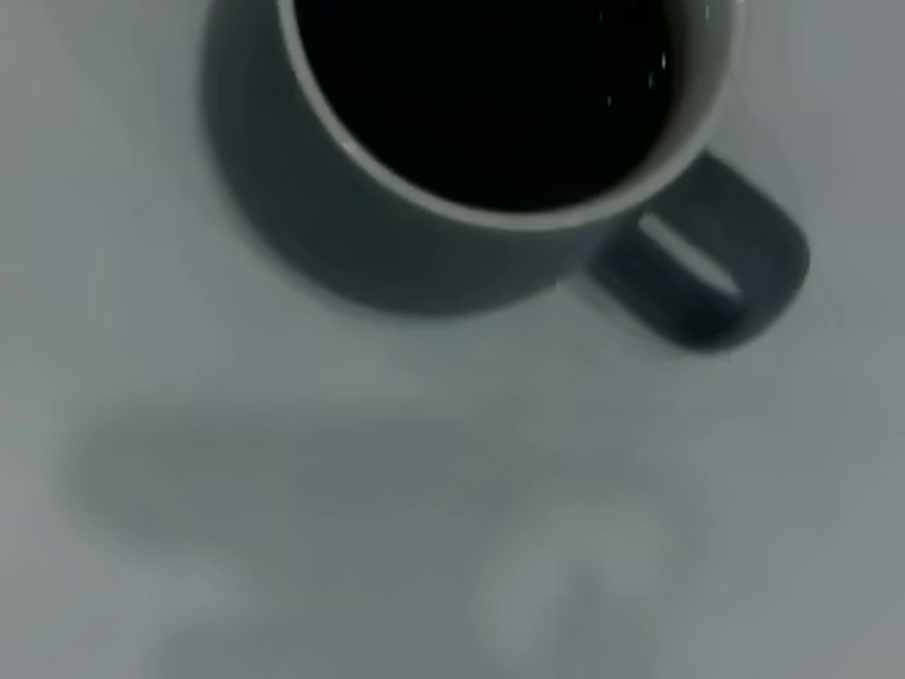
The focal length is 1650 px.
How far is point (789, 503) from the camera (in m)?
0.388
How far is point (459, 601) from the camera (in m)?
0.367
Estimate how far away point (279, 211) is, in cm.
35.4
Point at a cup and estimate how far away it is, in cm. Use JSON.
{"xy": [366, 233], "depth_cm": 31.2}
